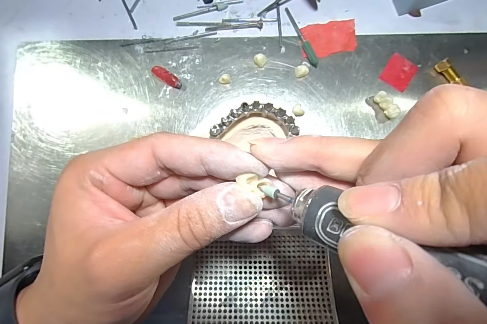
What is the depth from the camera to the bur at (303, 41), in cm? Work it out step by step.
Edges: (286, 7), (316, 67)
Physical span across the view ~ 5.3 cm
Apparent span = sqrt((316 - 286)**2 + (67 - 7)**2) = 67 px
Focal length ~ 270 px
Depth = focal length * physical span / apparent span = 270 * 5.3 / 67 = 21.4 cm
